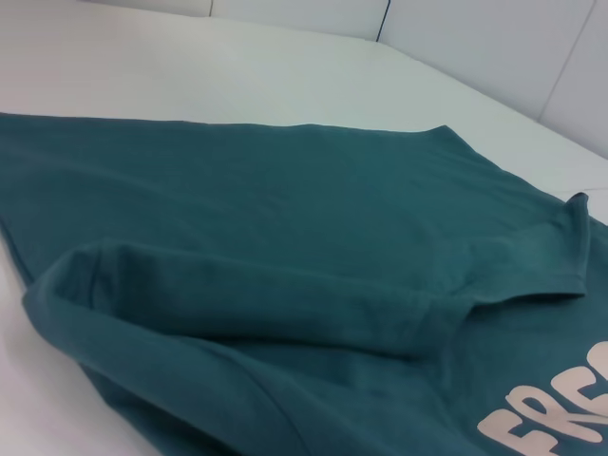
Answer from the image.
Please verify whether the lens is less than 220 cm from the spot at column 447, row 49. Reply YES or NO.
YES
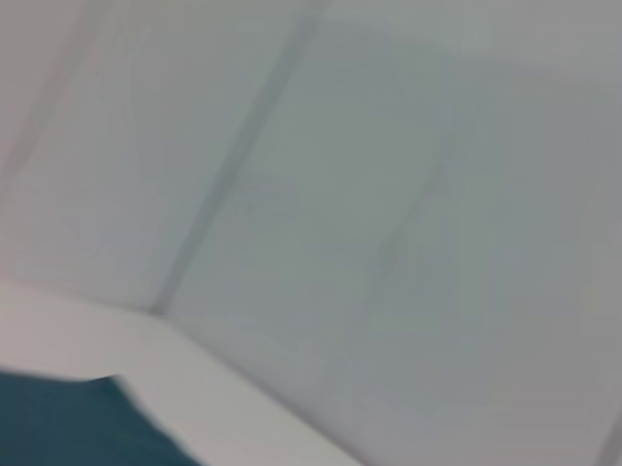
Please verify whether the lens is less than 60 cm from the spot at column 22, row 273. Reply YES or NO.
NO
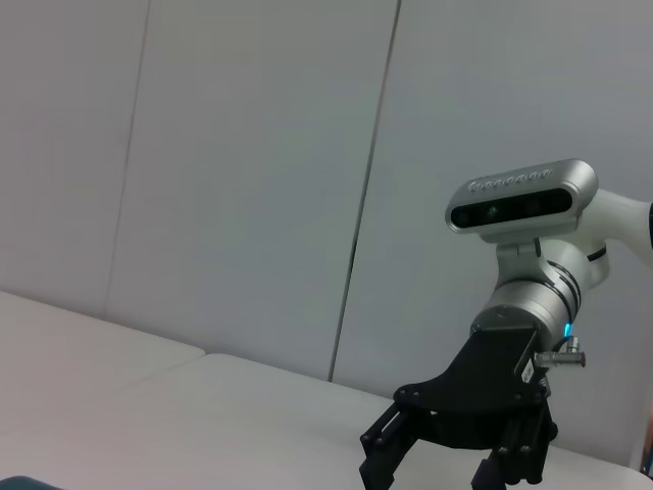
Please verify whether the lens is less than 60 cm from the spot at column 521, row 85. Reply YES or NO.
NO
